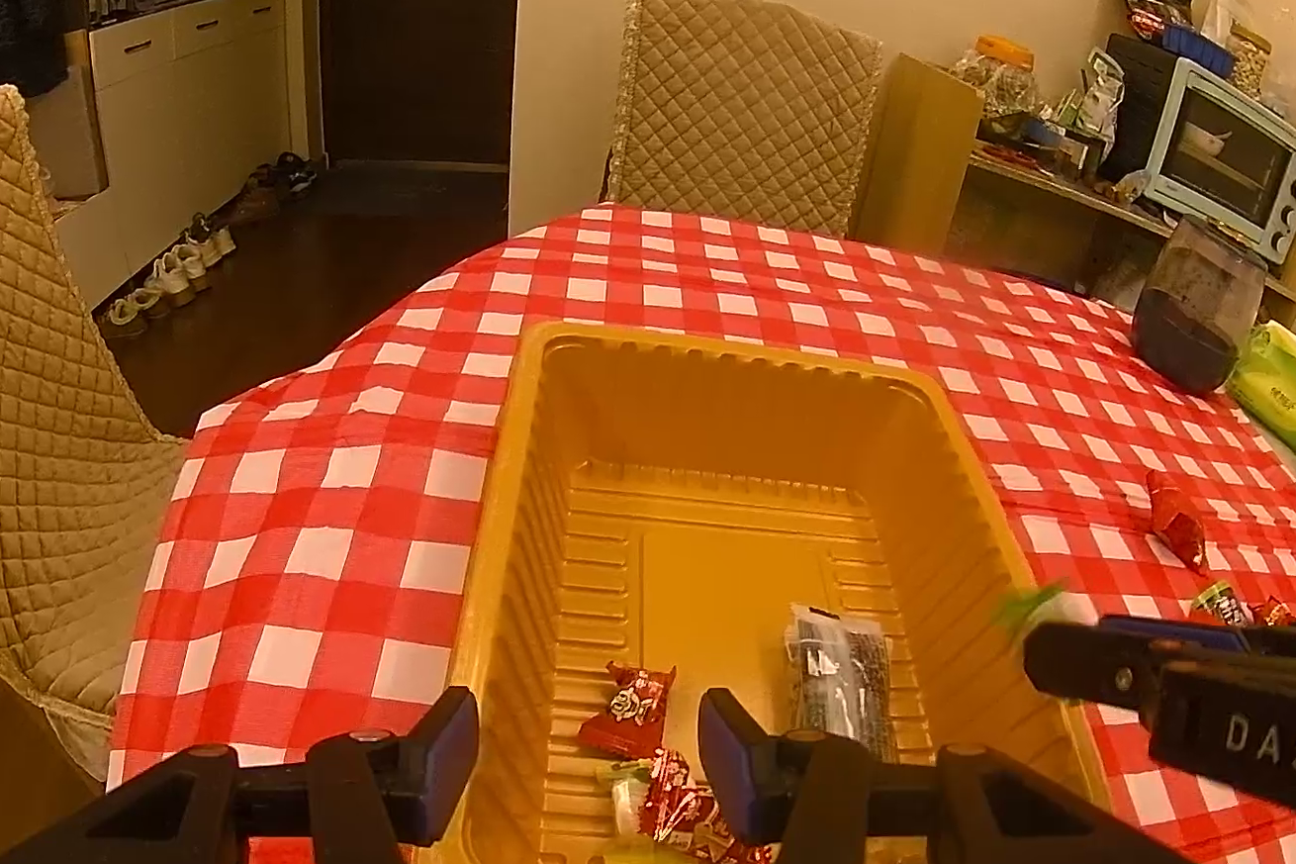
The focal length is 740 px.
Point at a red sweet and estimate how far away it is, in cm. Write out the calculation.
Pixel: (629, 729)
Endpoints: (617, 754), (634, 666)
Apparent span = √((634 − 617)² + (754 − 666)²) = 90 px
Real span ≈ 3.2 cm
Distance from the camera = focal length × real span / apparent span = 740 × 3.2 / 90 = 26.3 cm
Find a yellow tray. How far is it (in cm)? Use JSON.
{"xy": [673, 493], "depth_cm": 36.2}
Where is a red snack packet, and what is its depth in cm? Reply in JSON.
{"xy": [1173, 520], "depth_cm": 35.4}
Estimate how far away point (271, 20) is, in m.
2.192
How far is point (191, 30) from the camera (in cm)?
174.3
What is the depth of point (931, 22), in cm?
105.4
